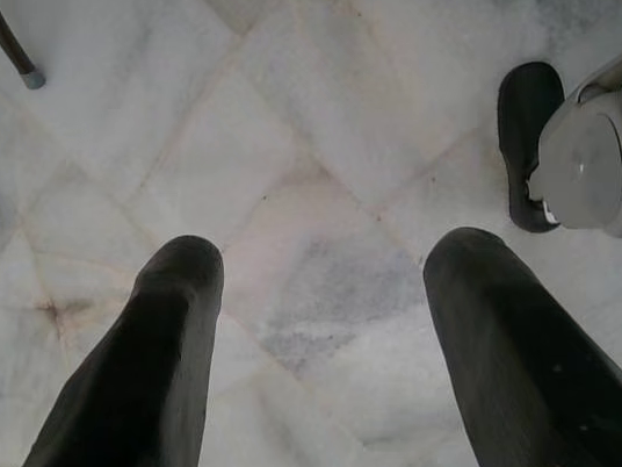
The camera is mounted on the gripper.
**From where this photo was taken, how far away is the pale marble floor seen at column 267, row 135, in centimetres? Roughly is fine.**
59

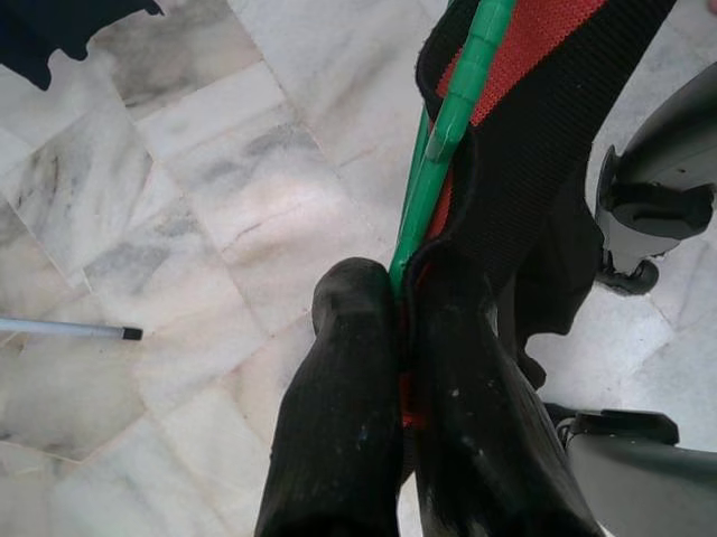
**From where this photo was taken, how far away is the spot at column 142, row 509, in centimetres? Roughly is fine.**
80

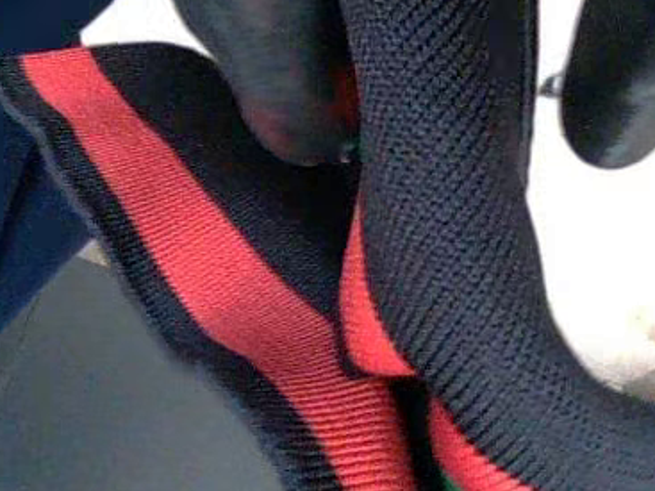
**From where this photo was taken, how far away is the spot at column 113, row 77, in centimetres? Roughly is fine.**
12

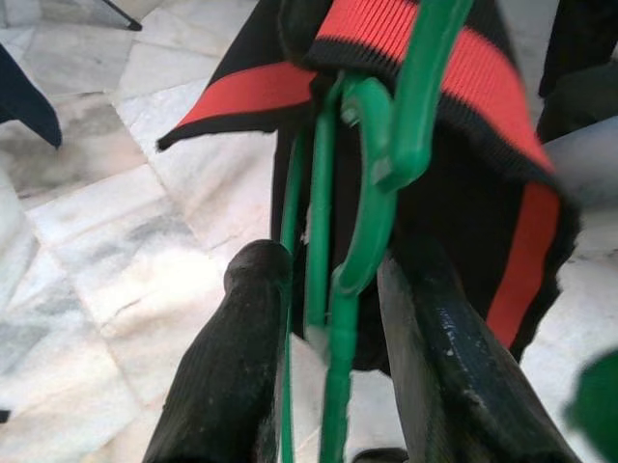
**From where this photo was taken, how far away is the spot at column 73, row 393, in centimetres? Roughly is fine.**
77

